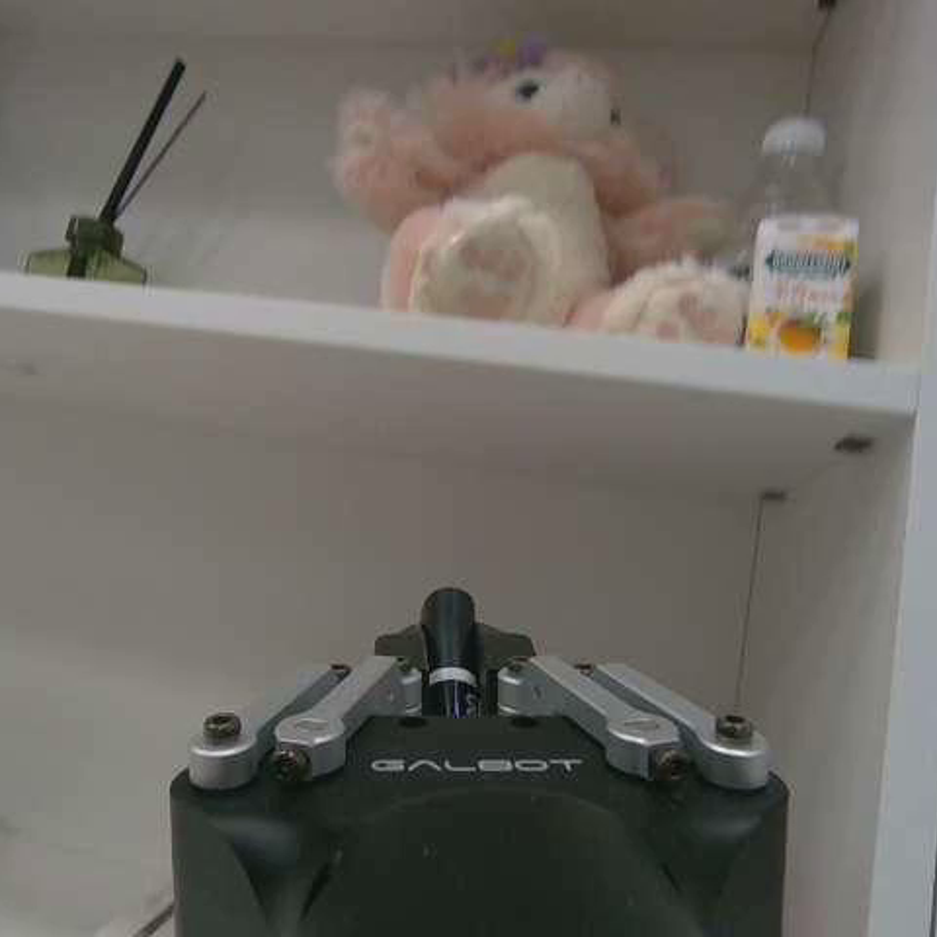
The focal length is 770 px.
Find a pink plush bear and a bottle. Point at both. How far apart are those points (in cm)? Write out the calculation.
Pink plush bear: pixel (524, 205), depth ≈ 31.2 cm
Bottle: pixel (787, 186), depth ≈ 40.2 cm
Gap across the image ≈ 16.1 cm
Depth gap = 40.2 - 31.2 = 9.0 cm
Straight-line distance = √(gap across the image² + depth gap²) = √(16.1² + 9.0²) = 18.4 cm
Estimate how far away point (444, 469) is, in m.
0.531
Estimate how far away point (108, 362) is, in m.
0.428
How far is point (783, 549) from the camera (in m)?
0.416
